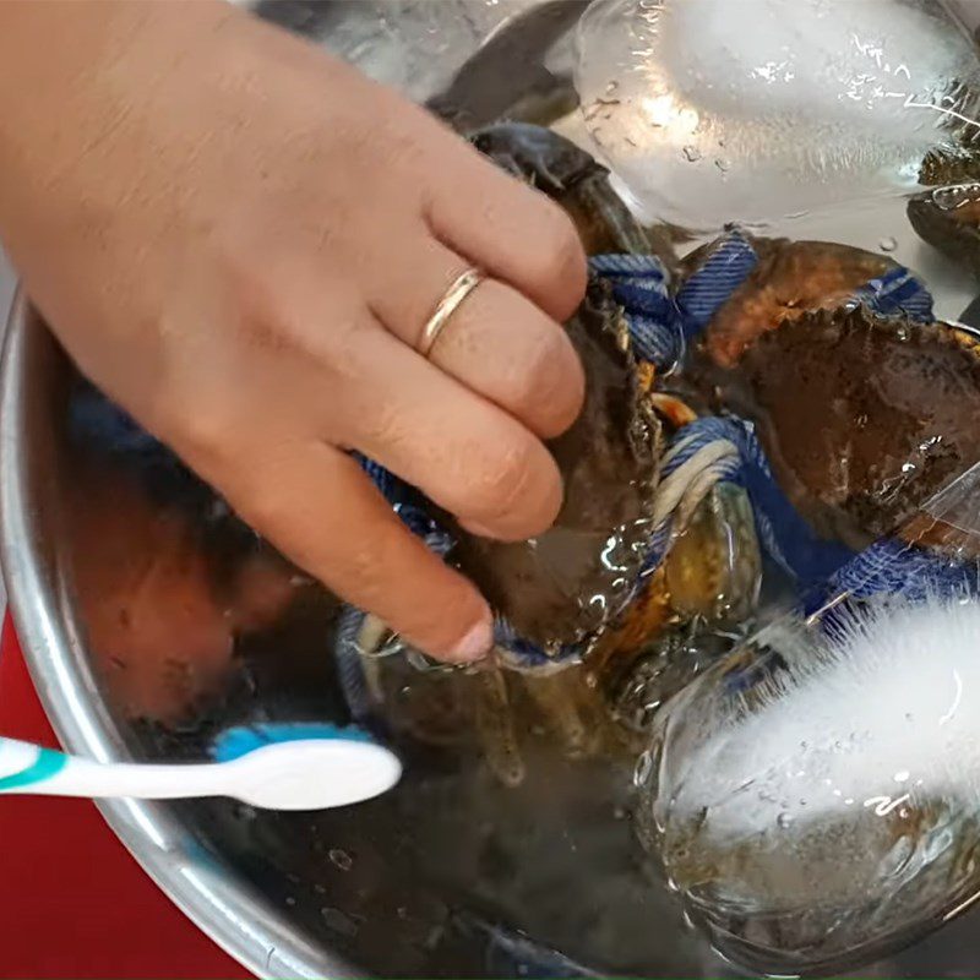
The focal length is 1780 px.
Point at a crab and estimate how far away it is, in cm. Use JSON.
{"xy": [586, 540], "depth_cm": 34.7}
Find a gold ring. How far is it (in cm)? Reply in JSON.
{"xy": [447, 309], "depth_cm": 29.2}
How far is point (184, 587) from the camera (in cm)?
38.3
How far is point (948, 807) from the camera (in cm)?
34.3
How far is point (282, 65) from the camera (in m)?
0.311
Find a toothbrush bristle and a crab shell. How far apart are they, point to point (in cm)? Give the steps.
Toothbrush bristle: at (278, 734), depth ≈ 37.4 cm
Crab shell: at (592, 505), depth ≈ 34.4 cm
Difference across the image ≈ 8.0 cm
Depth difference = 37.4 − 34.4 = 3.0 cm
Total distance = √(difference across the image² + depth difference²) = √(8.0² + 3.0²) = 8.5 cm
